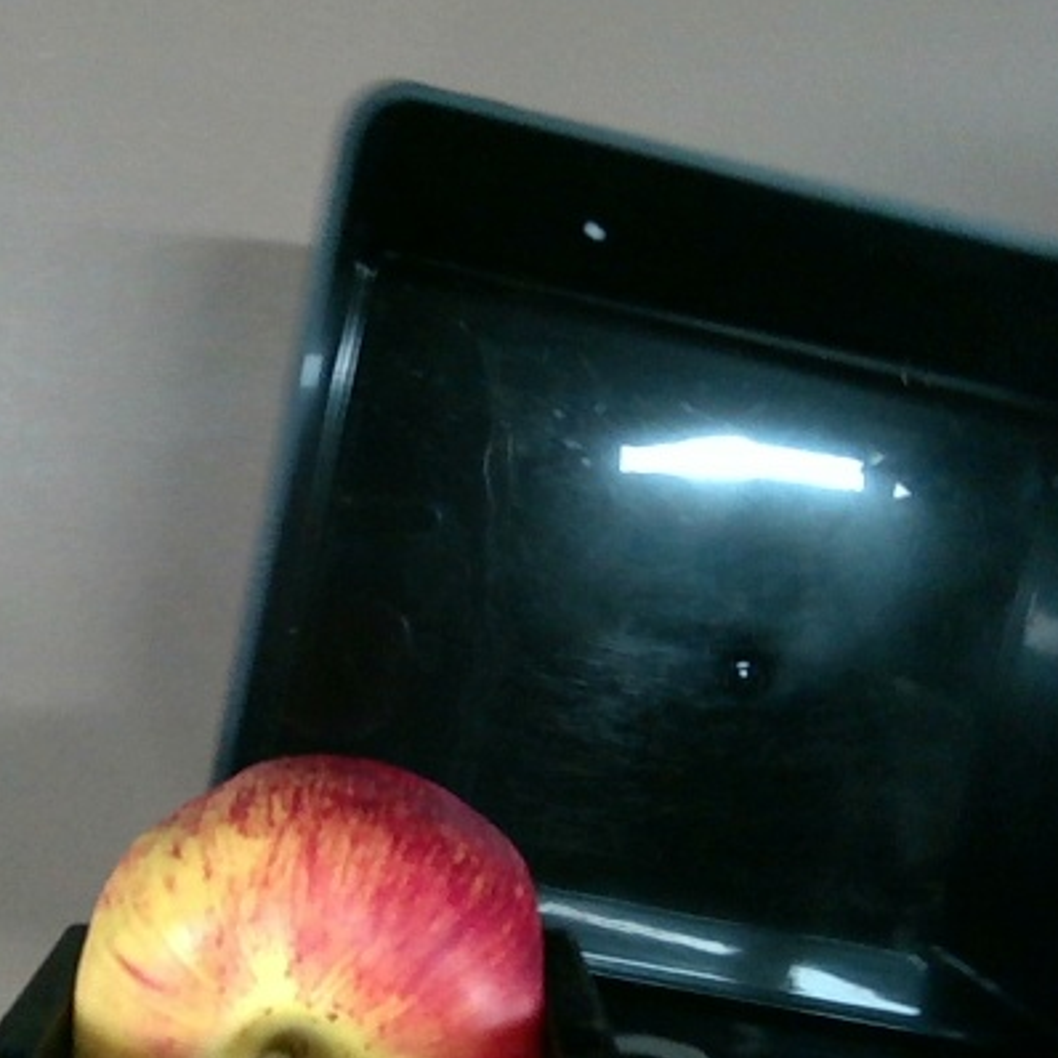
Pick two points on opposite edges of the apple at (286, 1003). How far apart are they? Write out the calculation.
Actual size: about 5.9 cm
Endpoints: (75, 1003), (543, 1003)
Size in the image = 543 - 75 = 468 px
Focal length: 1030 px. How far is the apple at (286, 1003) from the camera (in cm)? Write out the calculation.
Depth = focal length * actual size / size in the image = 1030 * 5.9 / 468 = 13.0 cm
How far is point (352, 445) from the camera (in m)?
0.330
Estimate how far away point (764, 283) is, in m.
0.290
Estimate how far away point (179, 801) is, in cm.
33.9
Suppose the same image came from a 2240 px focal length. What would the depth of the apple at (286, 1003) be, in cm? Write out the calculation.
Depth = focal length * actual size / size in the image = 2240 * 5.9 / 468 = 28.2 cm
